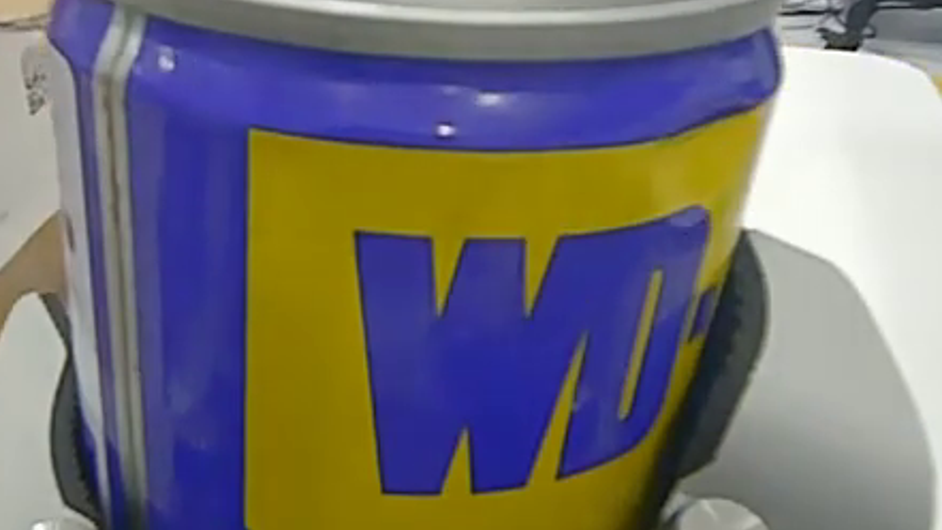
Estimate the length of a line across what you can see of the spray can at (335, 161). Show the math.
Physical size ≈ 5.5 cm
Endpoints: (59, 149), (750, 180)
Size in the image = sqrt((750 - 59)^2 + (180 - 149)^2) = 692 px
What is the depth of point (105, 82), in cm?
7.4
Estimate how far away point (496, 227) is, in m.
0.070
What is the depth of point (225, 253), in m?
0.074
